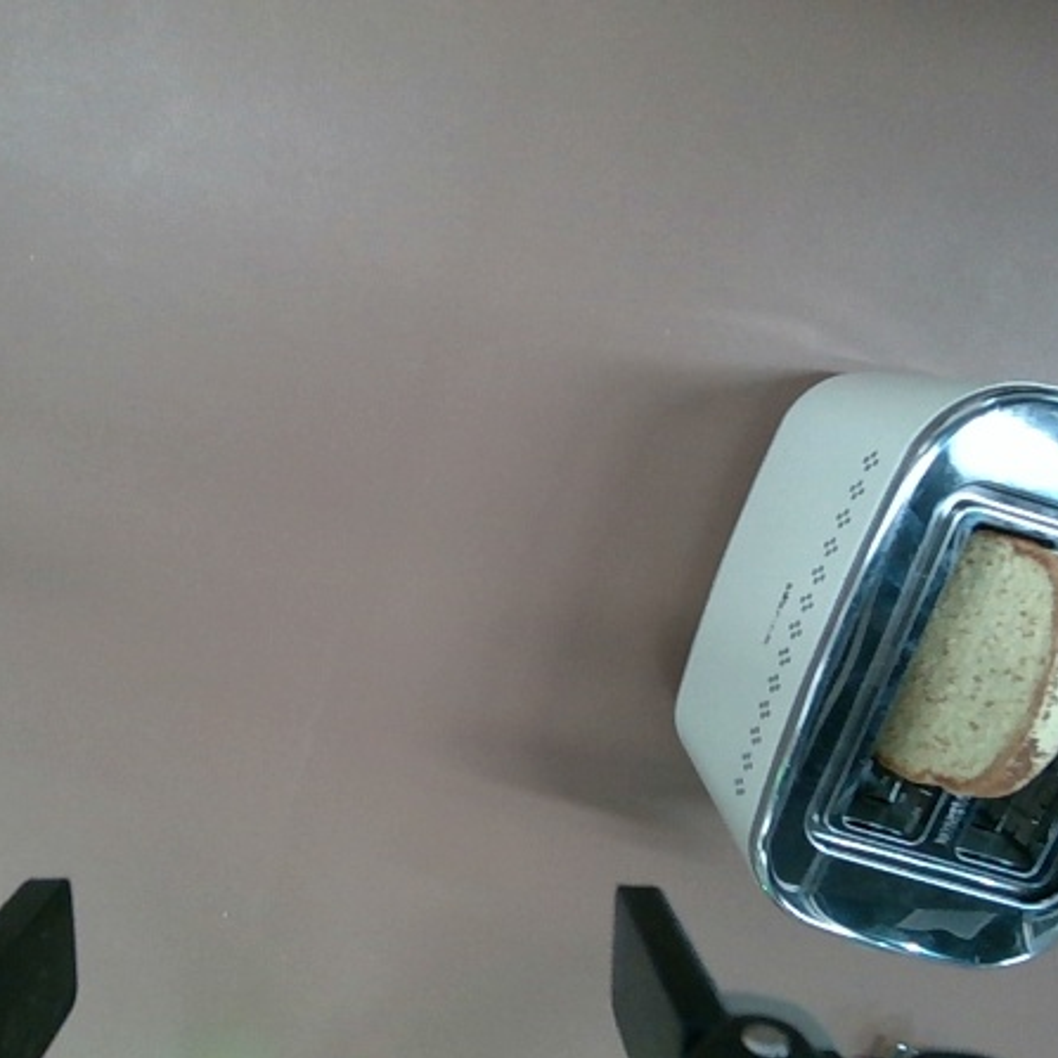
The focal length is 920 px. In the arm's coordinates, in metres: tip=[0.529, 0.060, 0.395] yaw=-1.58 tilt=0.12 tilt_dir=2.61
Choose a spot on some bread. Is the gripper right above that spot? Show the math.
Bread: pixel (992, 687)
Where the gripper would land: (427, 526)
Gap right in the picture ~ 0.227 m
Gap up in the picture ~ -0.031 m
Picture right, in the arm's axes = (cos(yaw), sin(yaw)) = (cos(-1.58), sin(-1.58)) = (-0.009, -1.000)
Picture up, in the arm's axes = (-sin(yaw), cos(yaw)) = (1.000, -0.009)
Move = gap right * picture right + gap up * picture up = 0.227 * (-0.009, -1.000) + (-0.031) * (1.000, -0.009) = (-0.033, -0.227) m
Target = tip + move = (0.529, 0.060) + (-0.033, -0.227) = (0.496, -0.167) m
Distance to move = sqrt((-0.033)**2 + (-0.227)**2) = 0.229 m
Lined up (within 0.02 m)? 0.229 >= 0.02, so no
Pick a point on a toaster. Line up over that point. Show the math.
Toaster: pixel (888, 467)
Where the gripper would land: (427, 526)
Gap right in the picture ~ 0.195 m
Gap up in the picture ~ 0.052 m
Picture right, in the arm's axes = (cos(yaw), sin(yaw)) = (cos(-1.58), sin(-1.58)) = (-0.009, -1.000)
Picture up, in the arm's axes = (-sin(yaw), cos(yaw)) = (1.000, -0.009)
Move = gap right * picture right + gap up * picture up = 0.195 * (-0.009, -1.000) + 0.052 * (1.000, -0.009) = (0.050, -0.195) m
Target = tip + move = (0.529, 0.060) + (0.050, -0.195) = (0.579, -0.135) m
Distance to move = sqrt(0.050**2 + (-0.195)**2) = 0.201 m
Lined up before the move (within 0.02 m)? 0.201 >= 0.02, so no
